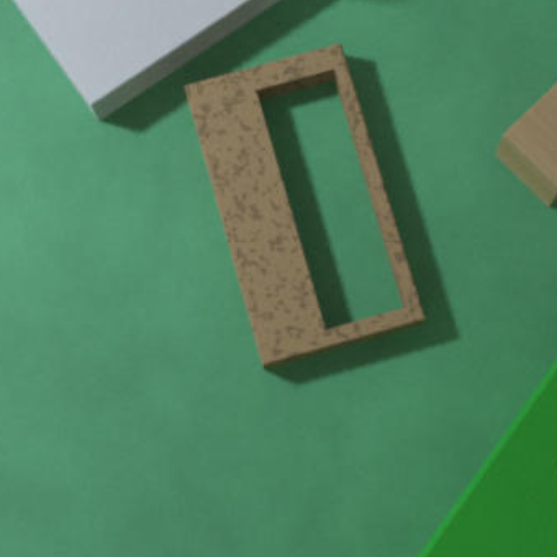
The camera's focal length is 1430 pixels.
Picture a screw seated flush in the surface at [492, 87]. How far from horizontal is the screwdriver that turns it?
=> 90°
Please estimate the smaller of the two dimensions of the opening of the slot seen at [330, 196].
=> 0.030 m
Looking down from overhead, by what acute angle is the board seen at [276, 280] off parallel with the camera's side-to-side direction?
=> 74°
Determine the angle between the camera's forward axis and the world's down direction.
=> 12°
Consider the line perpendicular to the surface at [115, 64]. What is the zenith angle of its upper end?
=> 0°
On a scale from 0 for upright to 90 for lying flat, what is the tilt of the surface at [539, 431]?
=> 90°
